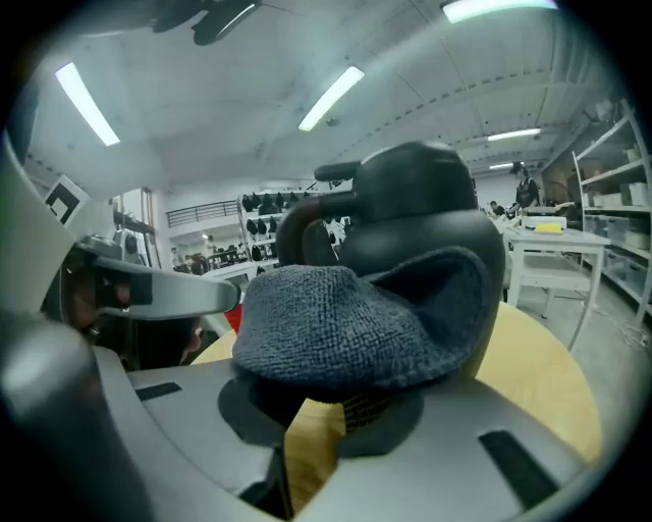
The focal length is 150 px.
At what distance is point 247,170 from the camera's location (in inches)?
126.17

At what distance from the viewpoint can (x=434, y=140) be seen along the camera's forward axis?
109.07 inches

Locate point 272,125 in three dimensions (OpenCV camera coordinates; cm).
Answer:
(-90.4, -233.6, 197.8)

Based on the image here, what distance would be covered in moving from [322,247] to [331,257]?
0.389 ft

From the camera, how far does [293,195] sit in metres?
2.780

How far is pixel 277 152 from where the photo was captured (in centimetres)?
283.1

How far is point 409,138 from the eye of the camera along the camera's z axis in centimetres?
279.7

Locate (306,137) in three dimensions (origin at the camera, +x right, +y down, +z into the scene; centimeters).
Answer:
(-40.7, -255.5, 253.4)

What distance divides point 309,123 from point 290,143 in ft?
3.705

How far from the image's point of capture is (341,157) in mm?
3642

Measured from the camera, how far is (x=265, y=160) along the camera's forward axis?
3.010m

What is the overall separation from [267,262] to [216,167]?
2.482 meters

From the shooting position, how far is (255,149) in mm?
2508

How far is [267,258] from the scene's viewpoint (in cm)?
263.2

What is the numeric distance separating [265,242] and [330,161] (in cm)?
301.1

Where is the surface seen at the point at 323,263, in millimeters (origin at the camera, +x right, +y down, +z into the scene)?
(-24, -16, 1169)
